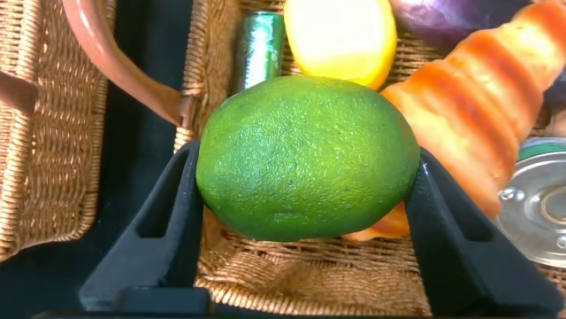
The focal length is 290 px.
[request] Distance of the spot at pixel (488, 80) from the lens? (Unit: centimetres) A rough figure will do.
[reply] 13 cm
[request] Who is nearer to the camera, the spot at pixel (452, 209) or the spot at pixel (181, 98)?
[reply] the spot at pixel (452, 209)
[request] Estimate the camera's range to the spot at pixel (271, 58). (Unit: centimetres) A rough figure will do.
[reply] 19 cm
[request] Hey, which is nearer the camera, the spot at pixel (417, 294) or the spot at pixel (529, 40)?
[reply] the spot at pixel (529, 40)
[request] What distance separates the spot at pixel (42, 247) from the camera? (Unit: centimetres) A rough figure will do.
[reply] 22 cm
[request] Taking depth into account, what's the distance between the spot at pixel (452, 209) and the spot at pixel (181, 98)? (Unit: centimetres) A rough figure will do.
[reply] 13 cm
[request] Report the point-to-point distance between the spot at pixel (42, 247) and the spot at pixel (271, 58). (Unit: centimetres) A rough figure will do.
[reply] 22 cm
